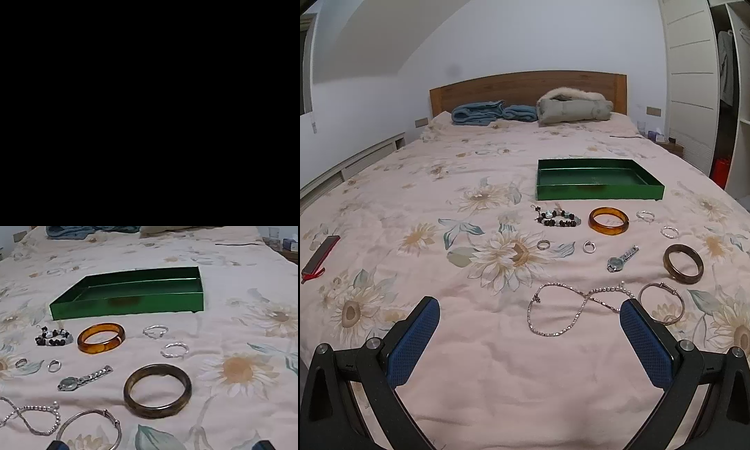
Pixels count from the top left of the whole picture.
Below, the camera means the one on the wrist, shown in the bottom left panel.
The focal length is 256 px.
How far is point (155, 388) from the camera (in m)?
0.29
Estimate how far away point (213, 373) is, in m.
0.30
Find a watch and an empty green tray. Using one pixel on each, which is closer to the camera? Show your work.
Watch: at (84, 379), depth ~ 31.5 cm
Empty green tray: at (123, 309), depth ~ 45.8 cm
Comparison: 31.5 < 45.8
Answer: watch
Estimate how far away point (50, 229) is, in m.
1.48
